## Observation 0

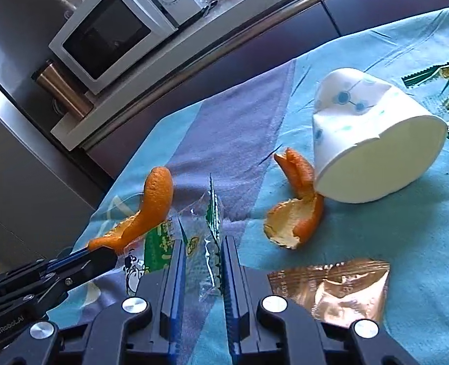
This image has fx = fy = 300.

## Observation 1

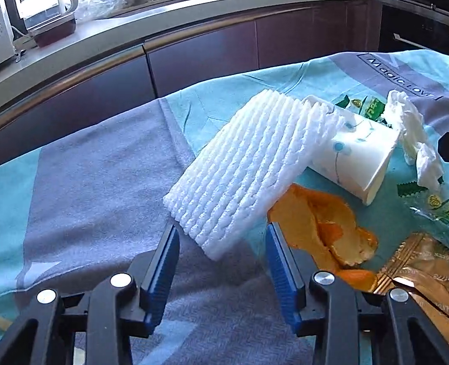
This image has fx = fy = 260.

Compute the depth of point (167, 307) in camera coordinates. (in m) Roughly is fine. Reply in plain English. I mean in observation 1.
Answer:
Somewhere near 0.13 m.
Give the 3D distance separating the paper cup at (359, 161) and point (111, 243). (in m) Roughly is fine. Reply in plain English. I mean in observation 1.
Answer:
About 0.17 m apart.
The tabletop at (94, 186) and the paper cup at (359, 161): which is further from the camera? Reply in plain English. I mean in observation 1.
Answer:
I think the tabletop.
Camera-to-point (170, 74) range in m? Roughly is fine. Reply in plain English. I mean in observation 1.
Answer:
About 0.53 m.
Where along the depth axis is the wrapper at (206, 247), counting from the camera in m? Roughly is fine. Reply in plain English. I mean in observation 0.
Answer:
Roughly 0.13 m from the viewpoint.
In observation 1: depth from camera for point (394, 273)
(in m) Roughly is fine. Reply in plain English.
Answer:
I'd say 0.13 m.
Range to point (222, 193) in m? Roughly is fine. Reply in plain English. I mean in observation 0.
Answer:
It's 0.27 m away.
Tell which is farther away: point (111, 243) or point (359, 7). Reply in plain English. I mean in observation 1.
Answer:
Point (359, 7), I'd say.
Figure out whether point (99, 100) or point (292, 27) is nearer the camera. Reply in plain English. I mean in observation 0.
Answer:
Point (292, 27), I think.
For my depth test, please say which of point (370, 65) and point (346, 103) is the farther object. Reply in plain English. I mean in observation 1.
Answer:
Point (370, 65), it's more distant.
